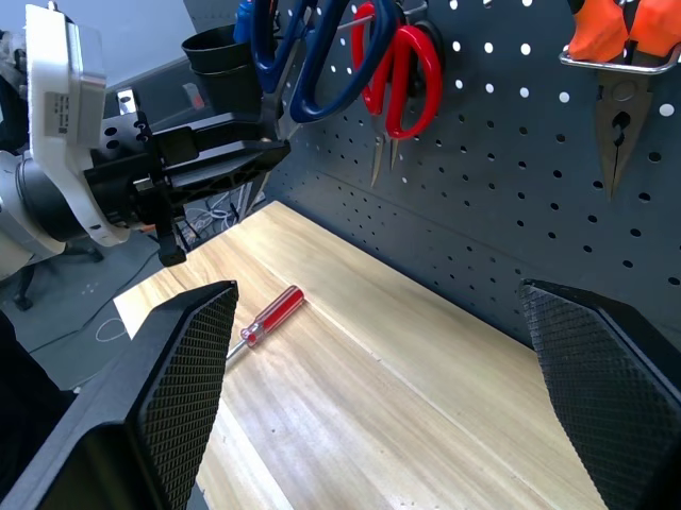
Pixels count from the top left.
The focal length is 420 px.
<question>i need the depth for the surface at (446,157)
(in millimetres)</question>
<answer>318 mm.</answer>
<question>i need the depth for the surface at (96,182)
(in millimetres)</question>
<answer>202 mm.</answer>
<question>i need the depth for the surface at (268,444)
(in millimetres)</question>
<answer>364 mm.</answer>
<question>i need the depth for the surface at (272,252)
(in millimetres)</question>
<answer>582 mm.</answer>
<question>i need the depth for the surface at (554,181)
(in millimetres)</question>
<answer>258 mm.</answer>
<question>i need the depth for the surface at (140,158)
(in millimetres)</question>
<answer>209 mm.</answer>
